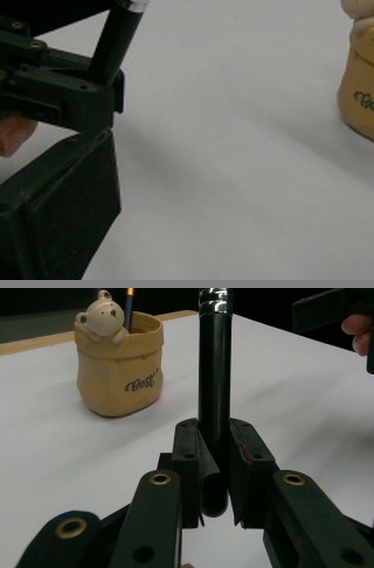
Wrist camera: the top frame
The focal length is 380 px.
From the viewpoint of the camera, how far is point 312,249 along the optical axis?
186 mm

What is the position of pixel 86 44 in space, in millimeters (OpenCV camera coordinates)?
(-109, -106, 440)

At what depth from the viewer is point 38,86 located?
17.0 cm

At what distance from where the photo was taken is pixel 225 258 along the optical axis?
0.642ft

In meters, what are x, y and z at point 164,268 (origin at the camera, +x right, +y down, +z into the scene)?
(-0.011, 0.066, 0.201)

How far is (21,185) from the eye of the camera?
0.072 meters

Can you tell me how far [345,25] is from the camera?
14.13 inches

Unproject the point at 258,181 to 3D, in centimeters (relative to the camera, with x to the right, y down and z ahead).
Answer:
(4.4, 2.6, 22.9)

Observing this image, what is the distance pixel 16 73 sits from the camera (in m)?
0.170

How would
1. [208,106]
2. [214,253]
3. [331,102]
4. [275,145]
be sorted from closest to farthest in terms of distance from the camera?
[214,253] < [275,145] < [331,102] < [208,106]

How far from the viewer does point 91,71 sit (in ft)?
0.562

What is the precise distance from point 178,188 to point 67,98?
3.79 inches

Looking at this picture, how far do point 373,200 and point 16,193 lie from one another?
0.185 m

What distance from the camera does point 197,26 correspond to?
1.383 feet

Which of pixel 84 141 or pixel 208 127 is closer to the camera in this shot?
pixel 84 141

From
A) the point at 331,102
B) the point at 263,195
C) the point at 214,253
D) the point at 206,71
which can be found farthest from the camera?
the point at 206,71

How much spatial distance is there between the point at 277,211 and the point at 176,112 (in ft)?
0.419

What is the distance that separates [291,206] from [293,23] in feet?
0.796

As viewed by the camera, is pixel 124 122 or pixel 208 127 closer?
pixel 208 127

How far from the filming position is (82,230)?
8.1cm

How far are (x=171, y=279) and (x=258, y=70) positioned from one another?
0.652ft

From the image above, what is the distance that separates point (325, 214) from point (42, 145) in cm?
21.4

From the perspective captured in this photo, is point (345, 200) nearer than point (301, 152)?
Yes
